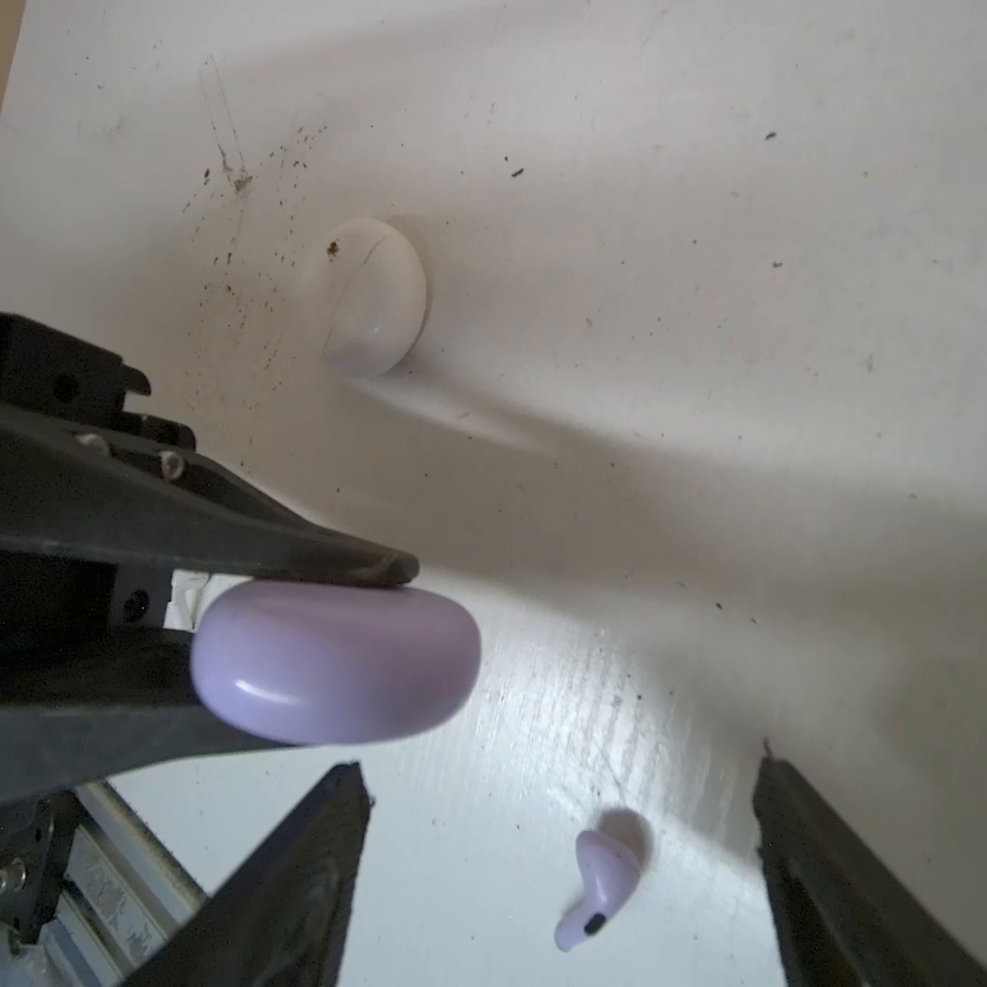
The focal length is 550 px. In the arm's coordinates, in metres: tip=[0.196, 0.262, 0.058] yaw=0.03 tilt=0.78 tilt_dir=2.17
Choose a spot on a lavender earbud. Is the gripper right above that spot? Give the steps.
Lavender earbud: at (600, 879)
Going straight down, the gripper lands at: (648, 724)
Offset right in the image ~ -0.009 m
Offset up in the image ~ -0.031 m
Image right, in the arm's axes = (cos(yaw), sin(yaw)) = (cos(0.03), sin(0.03)) = (1.000, 0.030)
Image up, in the arm's axes = (-sin(yaw), cos(yaw)) = (-0.030, 1.000)
Move = offset right * image right + offset up * image up = -0.009 * (1.000, 0.030) + (-0.031) * (-0.030, 1.000) = (-0.008, -0.031) m
Target = tip + move = (0.196, 0.262) + (-0.008, -0.031) = (0.188, 0.231) m
Length of the move = sqrt((-0.008)**2 + (-0.031)**2) = 0.032 m
Lined up (within 0.02 m)? 0.032 >= 0.02, so no
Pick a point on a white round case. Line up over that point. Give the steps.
White round case: at (373, 294)
Going straight down, the gripper lands at: (648, 724)
Offset right in the image ~ -0.078 m
Offset up in the image ~ 0.116 m
Image right, in the arm's axes = (cos(yaw), sin(yaw)) = (cos(0.03), sin(0.03)) = (1.000, 0.030)
Image up, in the arm's axes = (-sin(yaw), cos(yaw)) = (-0.030, 1.000)
Move = offset right * image right + offset up * image up = -0.078 * (1.000, 0.030) + 0.116 * (-0.030, 1.000) = (-0.081, 0.114) m
Target = tip + move = (0.196, 0.262) + (-0.081, 0.114) = (0.115, 0.376) m
Length of the move = sqrt((-0.081)**2 + 0.114**2) = 0.140 m
Already lined up (within 0.02 m)? 0.140 >= 0.02, so no
